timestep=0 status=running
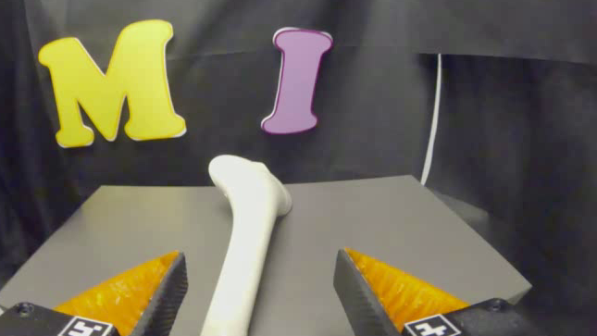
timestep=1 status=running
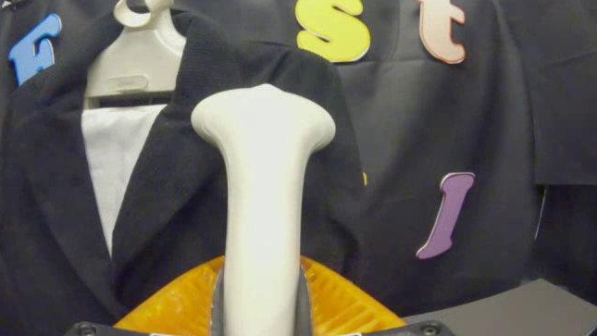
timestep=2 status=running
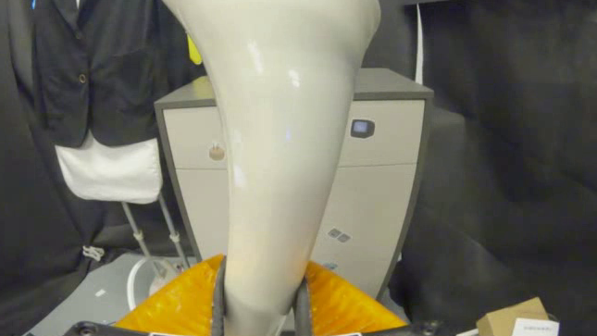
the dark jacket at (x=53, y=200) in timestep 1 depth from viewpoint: 20.7cm
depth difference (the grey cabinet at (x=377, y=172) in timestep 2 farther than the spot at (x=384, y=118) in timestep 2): 8.5cm
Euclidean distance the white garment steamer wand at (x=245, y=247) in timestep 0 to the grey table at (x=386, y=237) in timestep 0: 17.0cm
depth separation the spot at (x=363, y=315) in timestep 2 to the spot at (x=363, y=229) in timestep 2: 61.9cm
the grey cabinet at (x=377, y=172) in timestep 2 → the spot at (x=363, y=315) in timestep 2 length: 56.3cm
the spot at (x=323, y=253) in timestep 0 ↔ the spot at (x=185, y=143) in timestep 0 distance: 51.3cm
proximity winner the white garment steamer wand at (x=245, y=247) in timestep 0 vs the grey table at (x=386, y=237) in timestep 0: The white garment steamer wand
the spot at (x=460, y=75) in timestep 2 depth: 80.1cm
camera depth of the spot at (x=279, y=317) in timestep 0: 21.9cm
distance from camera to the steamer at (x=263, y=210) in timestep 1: 12.4cm
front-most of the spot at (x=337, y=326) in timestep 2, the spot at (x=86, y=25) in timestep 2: The spot at (x=337, y=326) in timestep 2
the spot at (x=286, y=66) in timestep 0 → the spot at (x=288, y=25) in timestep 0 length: 11.7cm
